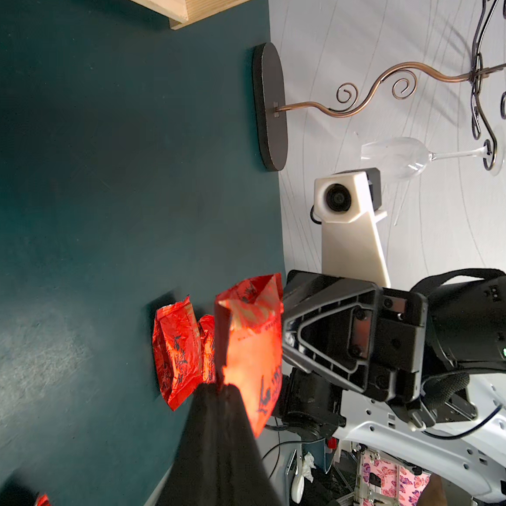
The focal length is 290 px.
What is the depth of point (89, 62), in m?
0.23
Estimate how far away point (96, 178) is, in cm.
24.0
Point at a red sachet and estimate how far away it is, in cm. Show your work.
Location: (178, 359)
Endpoints: (170, 305), (185, 398)
Apparent size = √((185 - 170)² + (398 - 305)²) = 94 px
True size ≈ 9.8 cm
Distance = focal length × true size / apparent size = 290 × 9.8 / 94 = 30.2 cm
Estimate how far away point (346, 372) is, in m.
0.18
